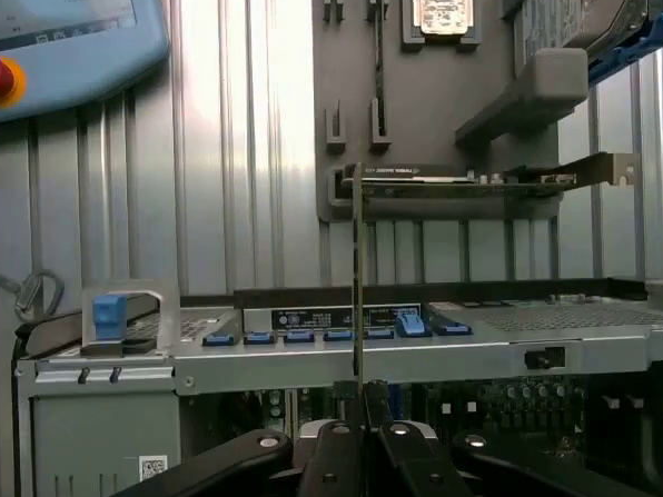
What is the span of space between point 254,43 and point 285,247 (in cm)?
17.3

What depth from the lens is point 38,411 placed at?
200 millimetres

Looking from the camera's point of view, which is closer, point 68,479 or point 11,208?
point 68,479

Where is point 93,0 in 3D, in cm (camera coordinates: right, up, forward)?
(-17.9, 18.8, 33.0)

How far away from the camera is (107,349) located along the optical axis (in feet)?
0.672

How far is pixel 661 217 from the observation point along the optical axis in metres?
0.379

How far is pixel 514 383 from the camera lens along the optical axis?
1.163ft

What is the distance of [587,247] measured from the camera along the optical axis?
1.235ft

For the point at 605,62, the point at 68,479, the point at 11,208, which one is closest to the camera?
the point at 68,479

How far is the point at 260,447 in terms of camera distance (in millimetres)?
96

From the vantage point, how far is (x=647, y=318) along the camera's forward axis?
0.815 ft

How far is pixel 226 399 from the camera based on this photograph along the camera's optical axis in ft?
0.947

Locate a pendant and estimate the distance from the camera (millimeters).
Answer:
(62,21), 329 millimeters

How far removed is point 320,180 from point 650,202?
0.957 ft

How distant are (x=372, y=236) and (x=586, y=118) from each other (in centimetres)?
21.6

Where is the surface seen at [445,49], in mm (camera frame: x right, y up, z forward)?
(96, 167, 364)

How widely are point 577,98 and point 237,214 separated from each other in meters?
0.255

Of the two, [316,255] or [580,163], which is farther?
[316,255]

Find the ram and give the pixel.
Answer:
(357, 288)
